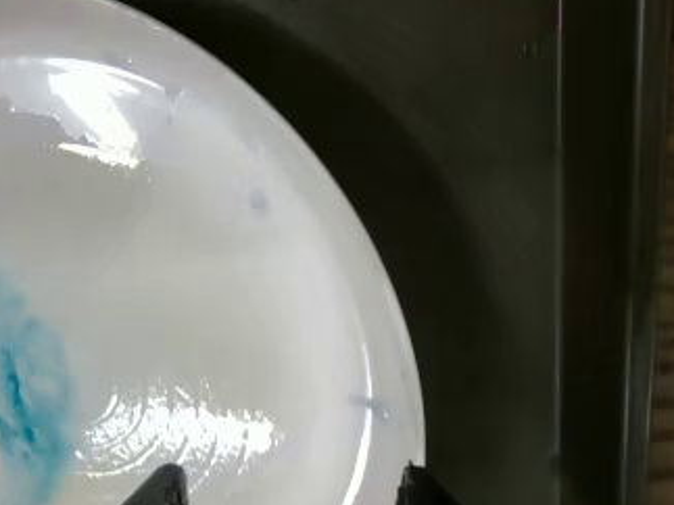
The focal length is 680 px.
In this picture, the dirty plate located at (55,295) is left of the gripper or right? left
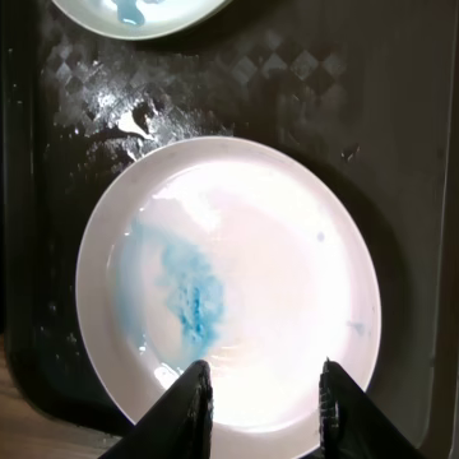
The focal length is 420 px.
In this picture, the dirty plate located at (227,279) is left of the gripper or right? left
